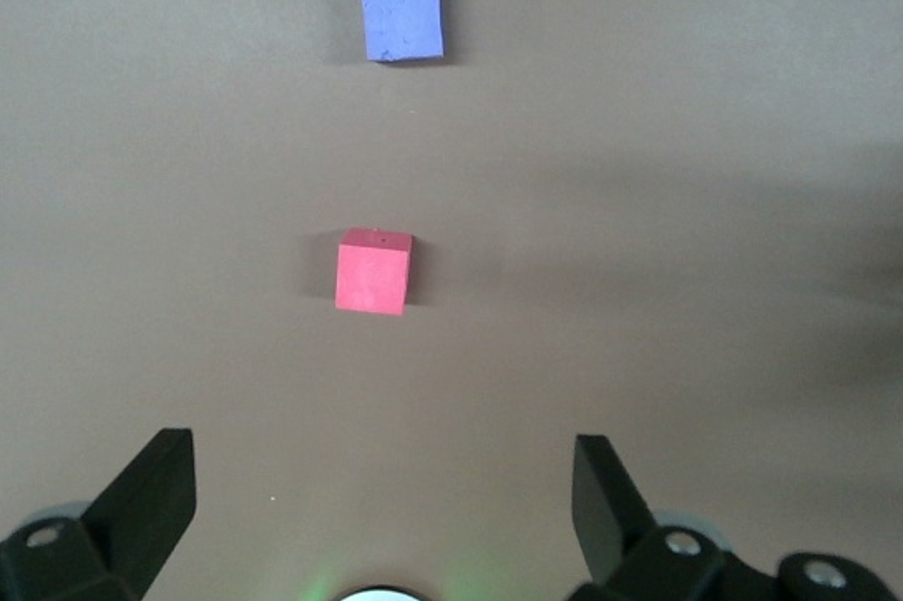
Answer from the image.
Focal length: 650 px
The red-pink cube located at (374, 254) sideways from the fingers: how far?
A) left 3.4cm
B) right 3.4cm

A

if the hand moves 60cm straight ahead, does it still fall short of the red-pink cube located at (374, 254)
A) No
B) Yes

A

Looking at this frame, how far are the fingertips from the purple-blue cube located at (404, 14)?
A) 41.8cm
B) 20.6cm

A

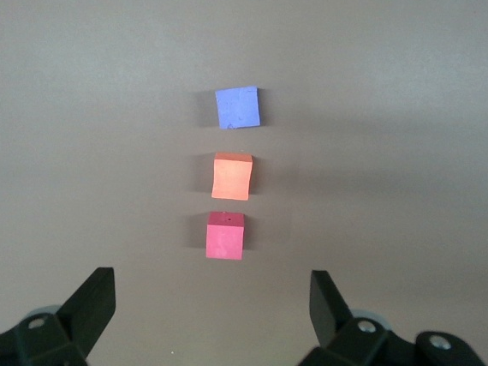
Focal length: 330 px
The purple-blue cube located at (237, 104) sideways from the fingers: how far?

Right 1.5cm.

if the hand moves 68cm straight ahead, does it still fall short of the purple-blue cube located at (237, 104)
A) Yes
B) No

B

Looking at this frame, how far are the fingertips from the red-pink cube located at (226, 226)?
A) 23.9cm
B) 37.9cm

B

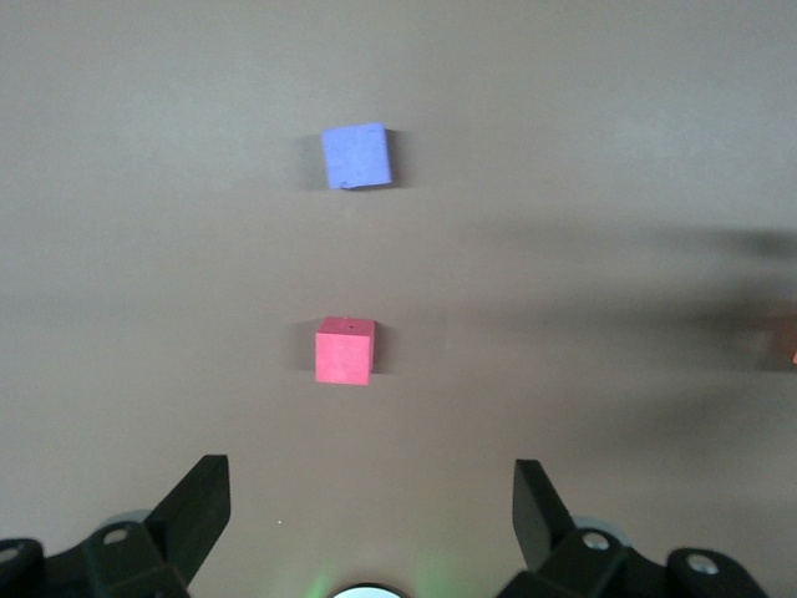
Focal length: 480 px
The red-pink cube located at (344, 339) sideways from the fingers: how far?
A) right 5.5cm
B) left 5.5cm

B

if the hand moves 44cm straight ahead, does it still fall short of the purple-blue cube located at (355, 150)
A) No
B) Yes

A

